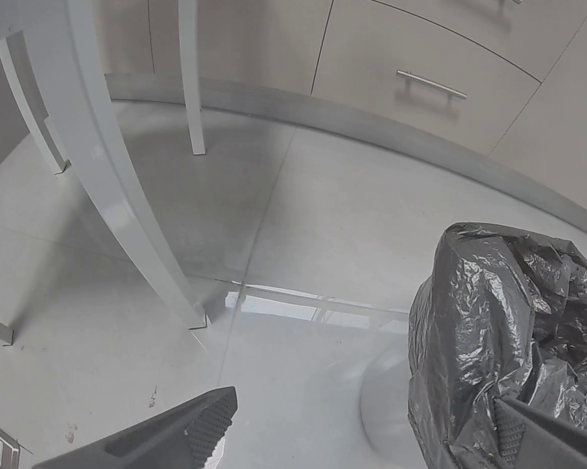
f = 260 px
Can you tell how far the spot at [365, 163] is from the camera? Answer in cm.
Along the camera's viewing axis, the spot at [365, 163] is 61.4 cm out.
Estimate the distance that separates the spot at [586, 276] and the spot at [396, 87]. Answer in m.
Measured in 3D, the distance from the spot at [586, 276] to the spot at [396, 87] is 0.494 m.
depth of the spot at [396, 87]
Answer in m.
From where the picture was taken, the spot at [396, 87] is about 0.487 m away.
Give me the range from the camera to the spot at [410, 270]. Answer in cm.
The z-distance from the camera to the spot at [410, 270] is 43.5 cm.
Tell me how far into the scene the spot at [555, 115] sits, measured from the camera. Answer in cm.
Along the camera's viewing axis, the spot at [555, 115] is 38.4 cm out.
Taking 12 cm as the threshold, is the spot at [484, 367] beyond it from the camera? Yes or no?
No
